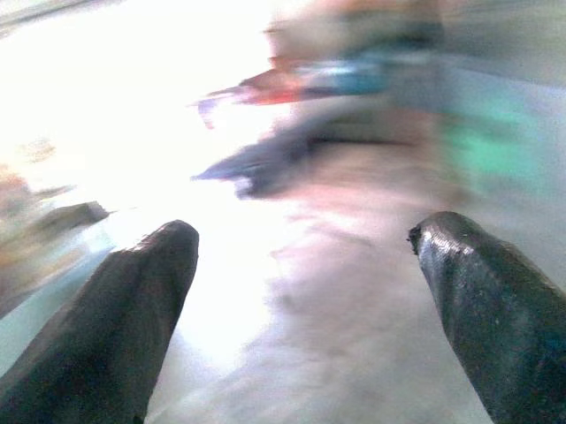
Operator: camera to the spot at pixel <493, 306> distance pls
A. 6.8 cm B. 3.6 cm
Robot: A. 6.8 cm
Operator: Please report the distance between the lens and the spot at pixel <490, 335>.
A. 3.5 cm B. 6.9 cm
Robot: B. 6.9 cm
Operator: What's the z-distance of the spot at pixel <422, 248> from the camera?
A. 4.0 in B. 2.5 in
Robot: A. 4.0 in
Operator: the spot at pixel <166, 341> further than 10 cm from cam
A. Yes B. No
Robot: B. No
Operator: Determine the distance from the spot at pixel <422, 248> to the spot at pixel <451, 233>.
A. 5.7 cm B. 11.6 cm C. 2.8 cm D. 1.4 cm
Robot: D. 1.4 cm
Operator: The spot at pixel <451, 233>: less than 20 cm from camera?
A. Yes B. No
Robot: A. Yes
